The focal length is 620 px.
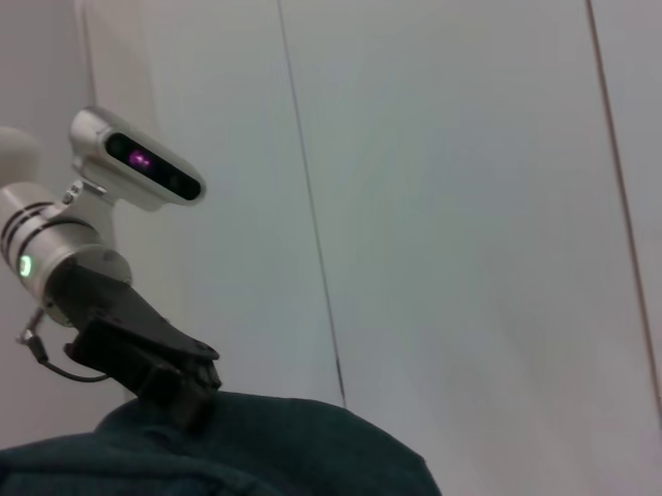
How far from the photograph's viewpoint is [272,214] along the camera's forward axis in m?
0.802

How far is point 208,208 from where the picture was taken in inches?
36.81

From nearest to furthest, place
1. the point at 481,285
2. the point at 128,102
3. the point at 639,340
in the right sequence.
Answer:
the point at 639,340 < the point at 481,285 < the point at 128,102

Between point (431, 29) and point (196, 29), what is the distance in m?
0.472

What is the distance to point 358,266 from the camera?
682 mm

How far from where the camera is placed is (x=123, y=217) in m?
1.209

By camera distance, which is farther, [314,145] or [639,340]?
[314,145]

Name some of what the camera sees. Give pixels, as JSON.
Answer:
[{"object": "bag", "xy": [260, 455]}]

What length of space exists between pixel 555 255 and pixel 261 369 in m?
0.481

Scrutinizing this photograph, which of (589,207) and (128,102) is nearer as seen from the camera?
(589,207)

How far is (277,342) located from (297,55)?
0.361m

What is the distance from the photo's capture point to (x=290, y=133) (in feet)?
2.481

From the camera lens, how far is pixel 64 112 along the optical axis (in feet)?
4.537

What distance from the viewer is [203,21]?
90.2 cm

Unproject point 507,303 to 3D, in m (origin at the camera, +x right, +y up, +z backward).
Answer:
(0.145, -0.045, -0.540)

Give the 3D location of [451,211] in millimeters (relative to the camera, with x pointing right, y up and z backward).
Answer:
(104, 36, -574)

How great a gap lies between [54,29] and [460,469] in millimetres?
1287

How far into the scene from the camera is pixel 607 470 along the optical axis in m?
0.492
